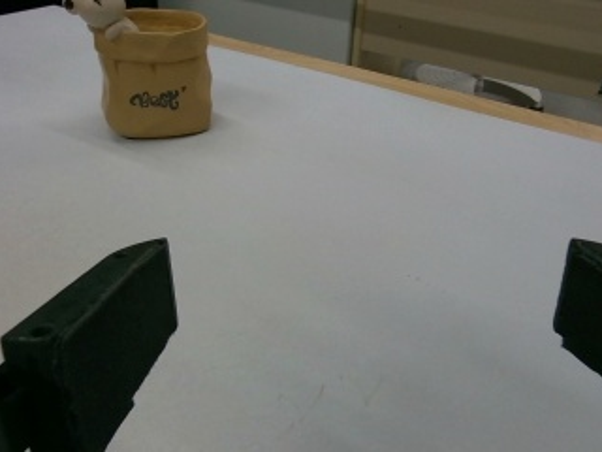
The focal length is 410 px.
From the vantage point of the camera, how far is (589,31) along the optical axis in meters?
1.08

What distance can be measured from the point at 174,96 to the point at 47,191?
4.03 inches

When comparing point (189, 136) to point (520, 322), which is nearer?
point (520, 322)

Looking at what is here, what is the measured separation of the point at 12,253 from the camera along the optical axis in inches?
8.71

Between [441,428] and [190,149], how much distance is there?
244mm

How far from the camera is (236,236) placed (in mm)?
235

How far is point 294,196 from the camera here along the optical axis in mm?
264

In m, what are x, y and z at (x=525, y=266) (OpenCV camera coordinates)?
(0.125, 0.023, 0.219)

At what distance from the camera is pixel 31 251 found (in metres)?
0.22

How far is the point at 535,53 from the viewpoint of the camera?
1188 mm

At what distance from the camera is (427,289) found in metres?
0.21

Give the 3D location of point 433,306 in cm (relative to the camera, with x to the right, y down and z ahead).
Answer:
(6.5, 3.9, 19.7)

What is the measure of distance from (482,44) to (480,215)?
1240 mm

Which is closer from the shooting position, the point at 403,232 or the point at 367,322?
the point at 367,322

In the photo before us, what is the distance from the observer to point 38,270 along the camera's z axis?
0.697 ft

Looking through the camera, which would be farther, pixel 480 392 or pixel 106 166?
pixel 106 166

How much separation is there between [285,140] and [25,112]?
0.707 feet
